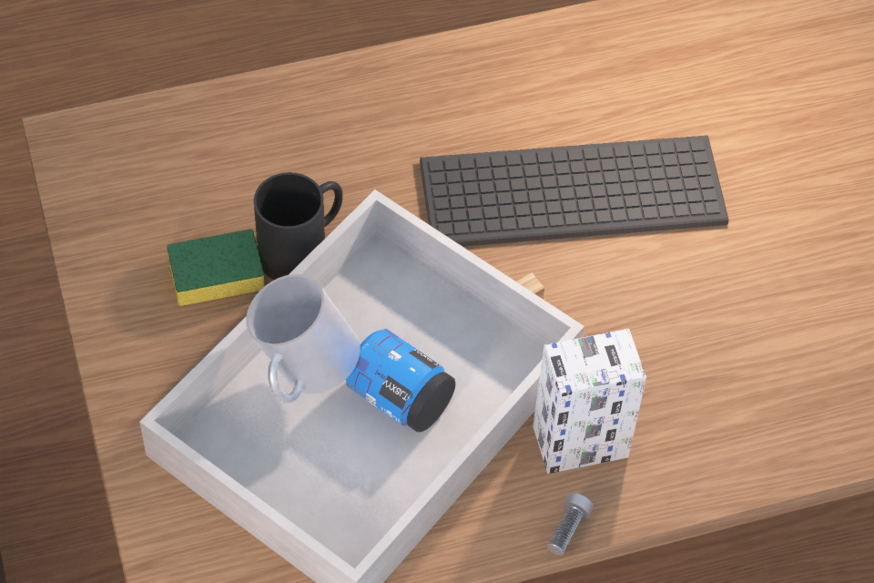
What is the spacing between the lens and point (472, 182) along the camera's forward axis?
2.37 meters

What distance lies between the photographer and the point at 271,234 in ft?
7.29

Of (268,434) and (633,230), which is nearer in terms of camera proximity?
(268,434)

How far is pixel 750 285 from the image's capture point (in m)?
2.32

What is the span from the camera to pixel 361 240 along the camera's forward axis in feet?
7.57

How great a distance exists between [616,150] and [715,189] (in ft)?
0.42

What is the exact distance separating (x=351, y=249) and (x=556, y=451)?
36.2 cm

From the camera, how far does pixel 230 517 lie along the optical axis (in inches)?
83.64

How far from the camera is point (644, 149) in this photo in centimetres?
240.6

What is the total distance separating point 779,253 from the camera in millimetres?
2343

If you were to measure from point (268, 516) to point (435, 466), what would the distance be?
21.5 centimetres

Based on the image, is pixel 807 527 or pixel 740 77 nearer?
pixel 740 77

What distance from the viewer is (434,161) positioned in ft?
7.82

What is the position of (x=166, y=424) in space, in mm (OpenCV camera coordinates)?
(-295, 145, 2139)

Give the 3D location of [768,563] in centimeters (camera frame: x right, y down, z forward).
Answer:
(49.6, 40.6, 293.7)

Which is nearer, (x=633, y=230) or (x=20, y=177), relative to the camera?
(x=633, y=230)

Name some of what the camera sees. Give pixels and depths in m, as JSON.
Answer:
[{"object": "sponge", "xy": [216, 267], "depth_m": 2.266}, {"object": "box", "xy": [588, 400], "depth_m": 2.050}]

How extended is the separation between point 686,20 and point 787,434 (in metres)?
0.62
